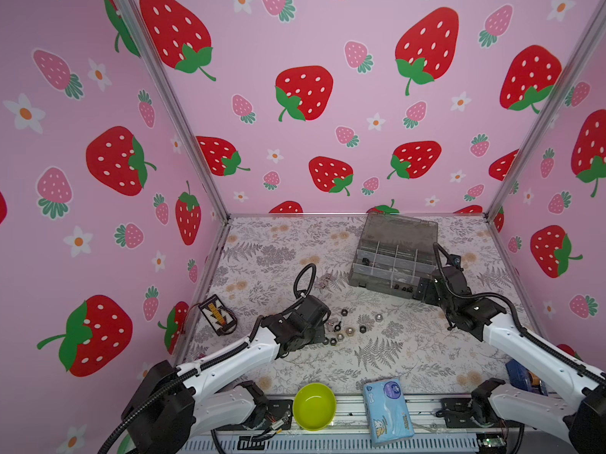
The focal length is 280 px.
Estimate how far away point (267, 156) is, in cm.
104.9
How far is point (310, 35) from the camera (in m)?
0.771
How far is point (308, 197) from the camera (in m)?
1.188
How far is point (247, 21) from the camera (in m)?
0.748
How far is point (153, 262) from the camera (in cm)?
81.1
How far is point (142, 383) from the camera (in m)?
0.435
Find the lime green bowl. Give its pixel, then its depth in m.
(315, 405), 0.763 m
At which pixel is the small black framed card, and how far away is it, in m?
(215, 313), 0.926 m
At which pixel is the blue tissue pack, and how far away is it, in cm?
(388, 416), 69.2 cm
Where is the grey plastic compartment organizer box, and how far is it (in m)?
(398, 245), 1.149 m
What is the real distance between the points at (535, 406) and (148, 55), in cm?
124.4
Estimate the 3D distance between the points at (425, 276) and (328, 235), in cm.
50.0
